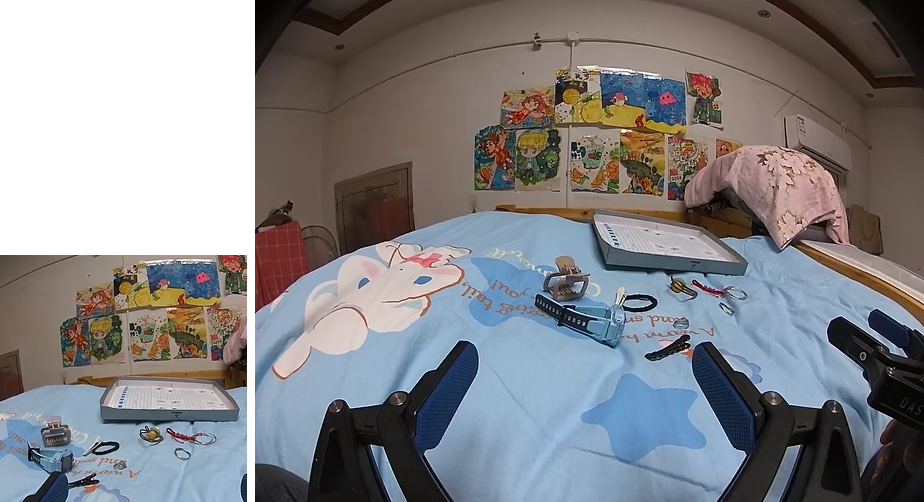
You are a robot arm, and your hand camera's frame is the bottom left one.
Operator: Measure how far the grey tray @ [168, 417] and the blue watch @ [56, 458] are from each other. No need to be exact.
Robot: 28 cm
Operator: Say how far the black hair clip @ [84, 482] is from point [217, 297]. No need to be exact.
Robot: 142 cm
Operator: Check the photo: how much farther is the grey tray @ [168, 417] than the black hair clip @ [84, 482]? No need to be exact.
Robot: 21 cm
Operator: Please estimate how far point [119, 317] lies from point [133, 281]. No need to be exact.
Robot: 29 cm
